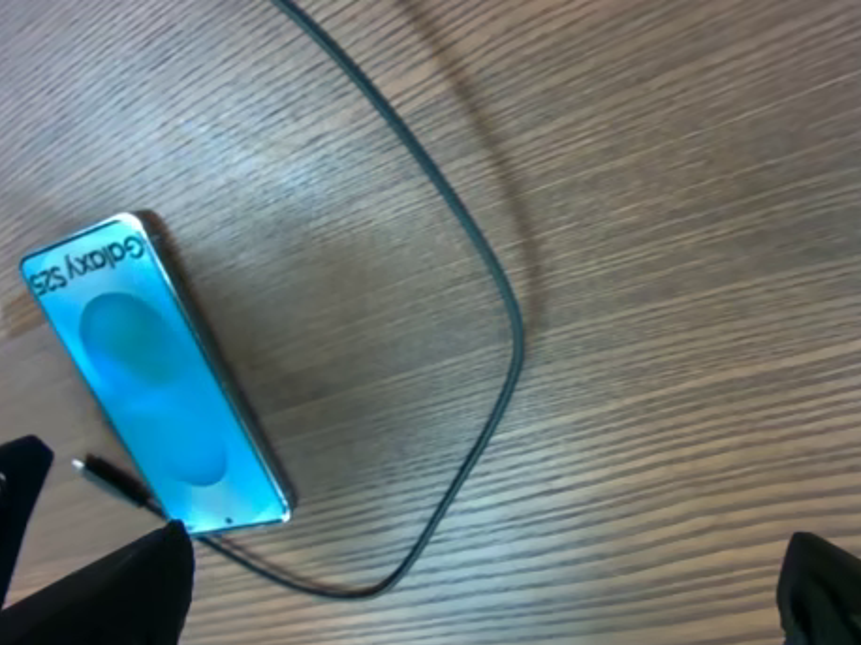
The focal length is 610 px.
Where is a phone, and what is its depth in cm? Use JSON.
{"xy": [126, 326], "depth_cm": 25.4}
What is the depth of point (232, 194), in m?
0.222
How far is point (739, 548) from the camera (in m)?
0.225
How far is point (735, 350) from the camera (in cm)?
19.7
